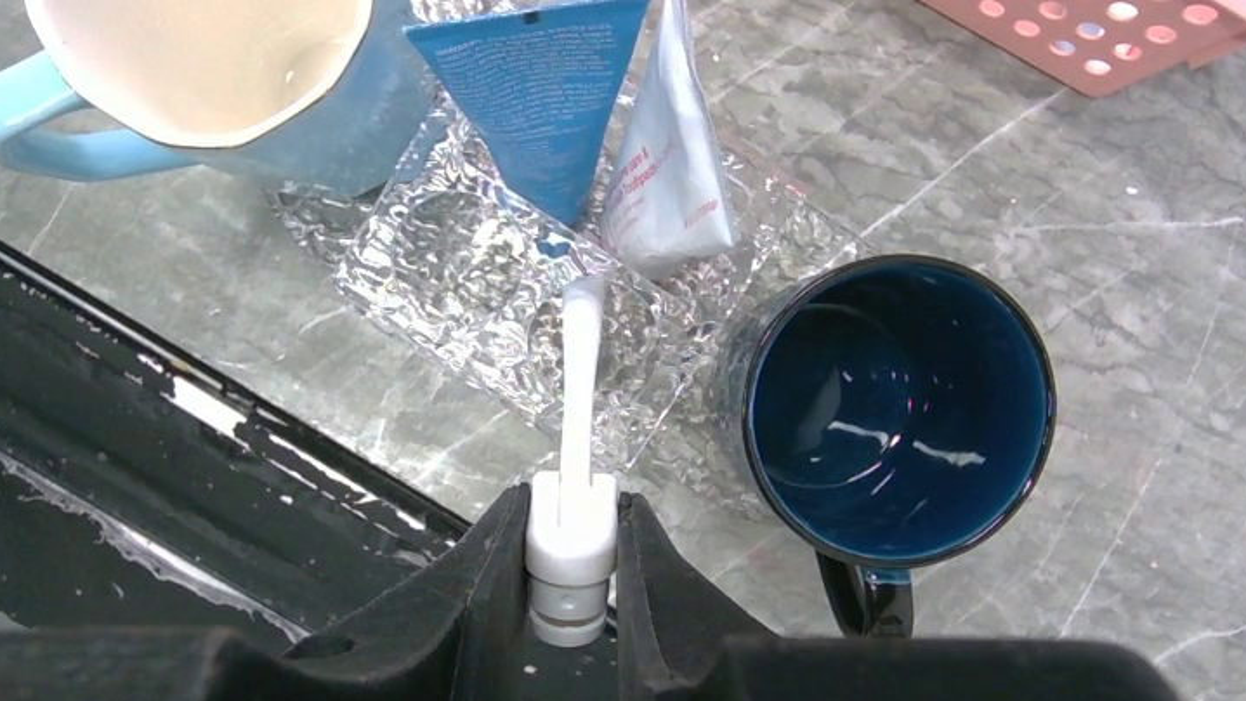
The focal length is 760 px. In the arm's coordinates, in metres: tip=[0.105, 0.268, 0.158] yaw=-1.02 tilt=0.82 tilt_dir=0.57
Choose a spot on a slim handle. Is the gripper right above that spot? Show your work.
Slim handle: at (19, 96)
Spot straight below the gripper: (574, 507)
Gap right in the picture ≈ -0.139 m
Gap up in the picture ≈ 0.095 m
Picture right, in the arm's axes = (cos(yaw), sin(yaw)) = (cos(-1.02), sin(-1.02)) = (0.523, -0.852)
Picture up, in the arm's axes = (-sin(yaw), cos(yaw)) = (0.852, 0.523)
Move = gap right · picture right + gap up · picture up = -0.139 · (0.523, -0.852) + 0.095 · (0.852, 0.523) = (0.008, 0.168) m
New position = tip + move = (0.105, 0.268) + (0.008, 0.168) = (0.113, 0.436) m
Distance to move = √(0.008² + 0.168²) = 0.168 m
Lined up (within 0.02 m)? 0.168 ≥ 0.02, so no
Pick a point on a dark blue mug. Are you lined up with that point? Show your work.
Dark blue mug: at (884, 389)
Spot straight below the gripper: (574, 507)
Gap right in the picture ≈ 0.109 m
Gap up in the picture ≈ 0.021 m
Picture right, in the arm's axes = (cos(yaw), sin(yaw)) = (cos(-1.02), sin(-1.02)) = (0.523, -0.852)
Picture up, in the arm's axes = (-sin(yaw), cos(yaw)) = (0.852, 0.523)
Move = gap right · picture right + gap up · picture up = 0.109 · (0.523, -0.852) + 0.021 · (0.852, 0.523) = (0.075, -0.082) m
New position = tip + move = (0.105, 0.268) + (0.075, -0.082) = (0.180, 0.186) m
Distance to move = √(0.075² + (-0.082)²) = 0.111 m
Lined up (within 0.02 m)? 0.111 ≥ 0.02, so no
